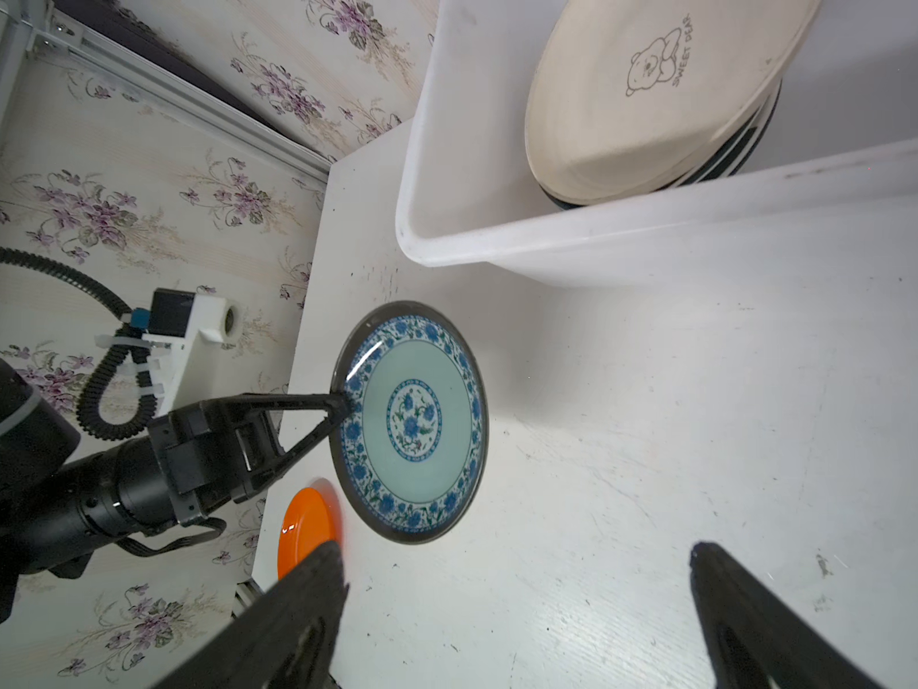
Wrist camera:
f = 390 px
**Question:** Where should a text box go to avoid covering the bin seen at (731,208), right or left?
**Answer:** left

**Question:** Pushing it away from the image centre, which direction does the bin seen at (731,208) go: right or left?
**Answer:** right

